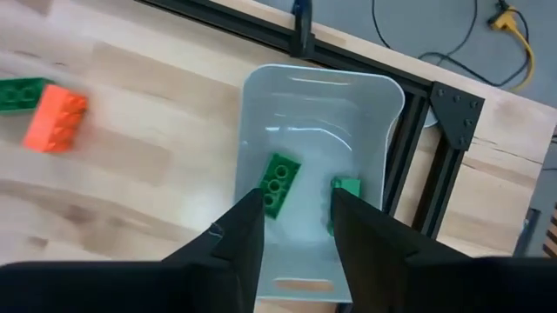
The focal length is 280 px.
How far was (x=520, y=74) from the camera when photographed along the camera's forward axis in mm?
1215

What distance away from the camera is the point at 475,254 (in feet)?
1.084

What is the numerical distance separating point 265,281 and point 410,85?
0.249 m

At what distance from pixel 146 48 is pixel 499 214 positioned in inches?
17.55

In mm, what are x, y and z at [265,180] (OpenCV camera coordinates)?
(-12, 27, 291)

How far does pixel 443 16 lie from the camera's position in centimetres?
118.8

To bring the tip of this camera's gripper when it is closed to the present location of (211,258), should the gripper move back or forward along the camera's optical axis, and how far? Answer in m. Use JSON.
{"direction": "back", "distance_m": 0.051}

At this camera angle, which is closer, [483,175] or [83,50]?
[83,50]

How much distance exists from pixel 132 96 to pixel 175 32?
0.270 feet

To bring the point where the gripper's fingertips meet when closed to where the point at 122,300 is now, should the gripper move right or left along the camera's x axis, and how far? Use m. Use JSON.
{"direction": "left", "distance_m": 0.030}

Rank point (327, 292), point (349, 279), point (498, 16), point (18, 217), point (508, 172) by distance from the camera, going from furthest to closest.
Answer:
point (498, 16) → point (508, 172) → point (18, 217) → point (327, 292) → point (349, 279)

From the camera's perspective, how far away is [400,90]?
0.237 m

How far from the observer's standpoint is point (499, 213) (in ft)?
1.090

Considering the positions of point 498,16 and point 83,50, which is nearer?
point 83,50

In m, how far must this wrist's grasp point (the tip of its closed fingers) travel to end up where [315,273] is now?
0.191

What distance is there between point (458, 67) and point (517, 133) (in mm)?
1049

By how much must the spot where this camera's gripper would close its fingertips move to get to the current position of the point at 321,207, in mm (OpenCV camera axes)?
(38, 40, 203)

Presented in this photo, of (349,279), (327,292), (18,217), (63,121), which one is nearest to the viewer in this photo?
(349,279)

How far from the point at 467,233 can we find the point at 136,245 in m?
0.378

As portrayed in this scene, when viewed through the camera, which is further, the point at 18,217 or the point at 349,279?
the point at 18,217

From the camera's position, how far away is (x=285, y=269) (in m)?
0.278

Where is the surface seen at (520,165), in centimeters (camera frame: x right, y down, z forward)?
(28.9, 1.4, 33.3)

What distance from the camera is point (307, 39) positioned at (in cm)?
28.2

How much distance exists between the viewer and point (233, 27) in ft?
0.975

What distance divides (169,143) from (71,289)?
0.289 metres

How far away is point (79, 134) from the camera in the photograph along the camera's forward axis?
0.301 m

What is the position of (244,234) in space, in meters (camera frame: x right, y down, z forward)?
(-0.008, 0.020, 0.069)
